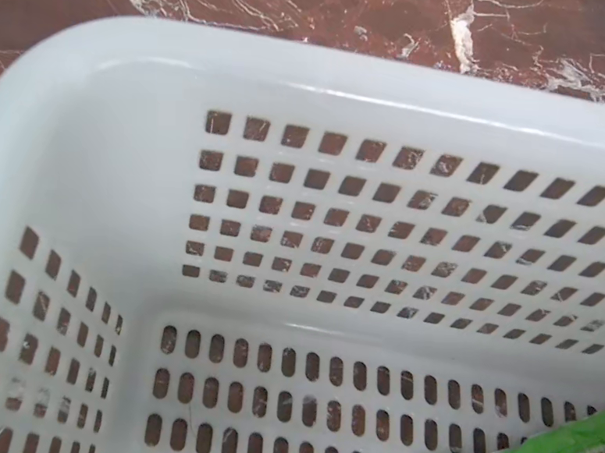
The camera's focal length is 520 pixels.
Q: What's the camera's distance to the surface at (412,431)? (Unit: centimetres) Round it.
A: 21 centimetres
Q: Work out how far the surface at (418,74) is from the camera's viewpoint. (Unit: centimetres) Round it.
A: 14 centimetres
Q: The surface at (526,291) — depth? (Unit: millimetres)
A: 195 millimetres
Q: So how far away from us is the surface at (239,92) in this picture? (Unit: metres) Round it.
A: 0.13 metres
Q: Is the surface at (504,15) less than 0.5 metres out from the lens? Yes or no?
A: yes
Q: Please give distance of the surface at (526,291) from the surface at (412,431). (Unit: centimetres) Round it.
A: 6 centimetres
